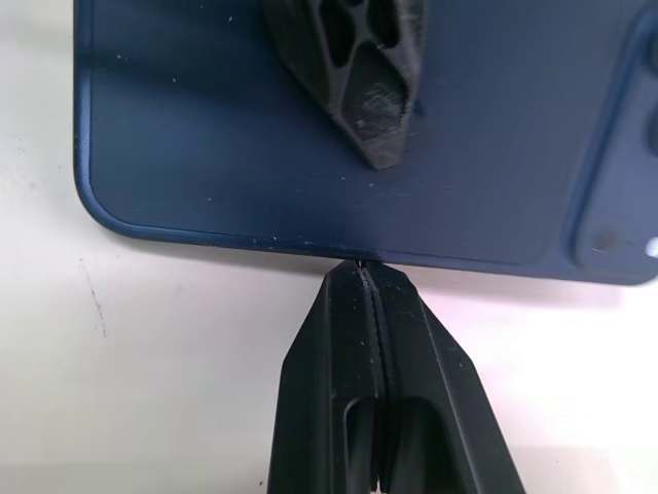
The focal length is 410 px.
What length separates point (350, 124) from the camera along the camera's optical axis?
0.272 feet

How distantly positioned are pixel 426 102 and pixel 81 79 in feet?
0.229

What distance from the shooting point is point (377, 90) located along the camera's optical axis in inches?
3.13

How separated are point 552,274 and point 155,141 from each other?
0.106 meters

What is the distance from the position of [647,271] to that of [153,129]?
140 mm

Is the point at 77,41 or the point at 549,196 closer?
the point at 77,41

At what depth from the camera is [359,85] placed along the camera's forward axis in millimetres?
78

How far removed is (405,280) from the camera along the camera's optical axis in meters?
0.079

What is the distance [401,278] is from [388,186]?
22mm

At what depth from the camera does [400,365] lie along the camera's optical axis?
0.061 meters

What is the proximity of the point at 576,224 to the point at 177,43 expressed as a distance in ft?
0.355

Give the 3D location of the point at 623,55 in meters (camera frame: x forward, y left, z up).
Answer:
(0.100, -0.075, 0.048)

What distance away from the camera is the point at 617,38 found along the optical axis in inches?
3.90

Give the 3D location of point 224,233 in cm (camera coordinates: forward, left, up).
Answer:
(8.7, 2.1, 0.3)

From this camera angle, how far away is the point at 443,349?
0.067m

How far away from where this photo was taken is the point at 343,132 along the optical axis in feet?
0.281

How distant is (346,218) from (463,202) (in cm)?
3.0

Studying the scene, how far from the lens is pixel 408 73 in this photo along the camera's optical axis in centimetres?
7.9

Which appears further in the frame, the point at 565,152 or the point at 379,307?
the point at 565,152

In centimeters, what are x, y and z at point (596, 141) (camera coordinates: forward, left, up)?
(10.6, -7.2, 2.8)

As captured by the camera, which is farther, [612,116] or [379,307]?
[612,116]
